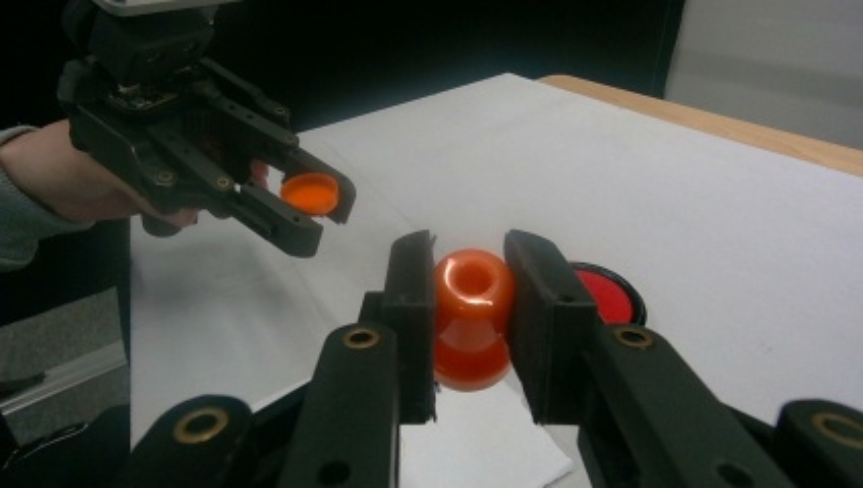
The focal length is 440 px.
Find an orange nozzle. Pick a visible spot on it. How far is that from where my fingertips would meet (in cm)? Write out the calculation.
Where the fingertips would meet: pixel (465, 269), depth ≈ 11.2 cm
Orange nozzle: pixel (310, 188), depth ≈ 20.7 cm
Ahead = object depth - fingertip depth = 20.7 - 11.2 = 9.5 cm
Right of the fingertips ≈ -6.5 cm
Down from the fingertips ≈ -3.2 cm
Total distance = √(ahead² + right² + down²) = √(9.5² + (-6.5)² + (-3.2)²) = 11.9 cm
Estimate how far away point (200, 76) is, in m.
0.218
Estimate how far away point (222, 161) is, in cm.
24.9
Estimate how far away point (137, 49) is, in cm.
17.3
